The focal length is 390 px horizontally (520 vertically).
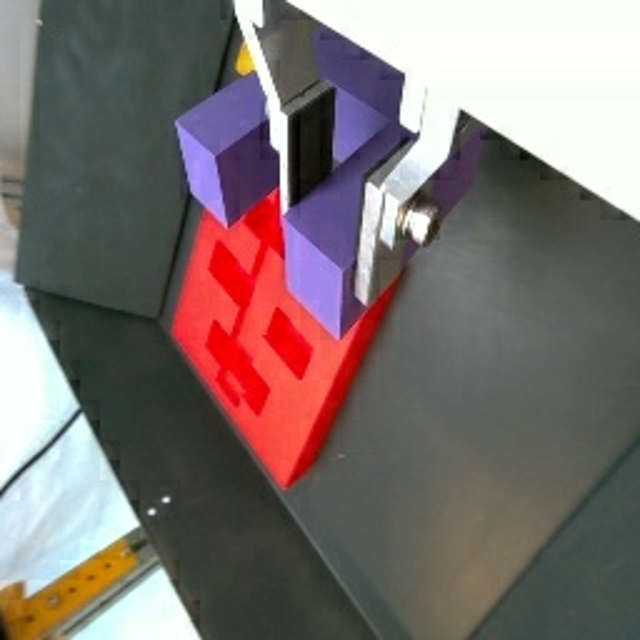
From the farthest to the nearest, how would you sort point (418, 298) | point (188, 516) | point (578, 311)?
point (188, 516), point (418, 298), point (578, 311)

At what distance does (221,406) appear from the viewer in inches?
22.76

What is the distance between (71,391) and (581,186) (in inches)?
24.00

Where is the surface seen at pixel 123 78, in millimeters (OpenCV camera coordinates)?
(-242, -234, 496)

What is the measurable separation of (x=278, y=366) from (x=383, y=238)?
0.33m

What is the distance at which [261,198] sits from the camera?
0.658 ft

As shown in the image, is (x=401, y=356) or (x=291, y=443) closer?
(x=401, y=356)

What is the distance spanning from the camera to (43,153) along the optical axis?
0.52m

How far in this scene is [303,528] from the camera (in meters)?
0.51

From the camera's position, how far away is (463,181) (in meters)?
0.19

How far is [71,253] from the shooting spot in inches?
22.70

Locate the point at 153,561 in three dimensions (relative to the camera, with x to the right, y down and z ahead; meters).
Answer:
(-0.203, 0.229, 0.496)

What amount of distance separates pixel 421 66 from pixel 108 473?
2.020ft

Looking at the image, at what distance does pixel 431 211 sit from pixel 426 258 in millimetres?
286

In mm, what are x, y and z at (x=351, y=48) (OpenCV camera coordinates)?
(21, -112, 212)

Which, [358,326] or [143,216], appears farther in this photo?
[143,216]

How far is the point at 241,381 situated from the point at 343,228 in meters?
0.36

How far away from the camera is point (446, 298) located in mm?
379

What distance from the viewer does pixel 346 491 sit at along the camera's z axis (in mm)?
464

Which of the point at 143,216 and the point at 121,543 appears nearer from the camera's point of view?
the point at 121,543

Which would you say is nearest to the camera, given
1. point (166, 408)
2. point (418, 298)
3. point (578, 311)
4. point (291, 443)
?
point (578, 311)

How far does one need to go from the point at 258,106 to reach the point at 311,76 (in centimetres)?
5.6

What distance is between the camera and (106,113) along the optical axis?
509mm
